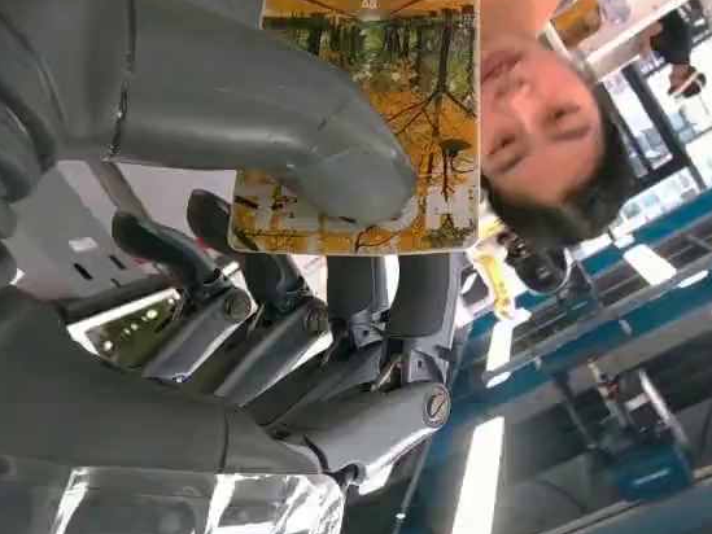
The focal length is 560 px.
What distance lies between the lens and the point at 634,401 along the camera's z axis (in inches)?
60.63

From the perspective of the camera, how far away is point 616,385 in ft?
5.235

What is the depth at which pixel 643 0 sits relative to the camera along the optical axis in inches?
84.93

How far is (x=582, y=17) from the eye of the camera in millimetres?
2250

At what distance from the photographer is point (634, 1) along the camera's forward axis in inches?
85.60

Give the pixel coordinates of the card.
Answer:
[388,60]
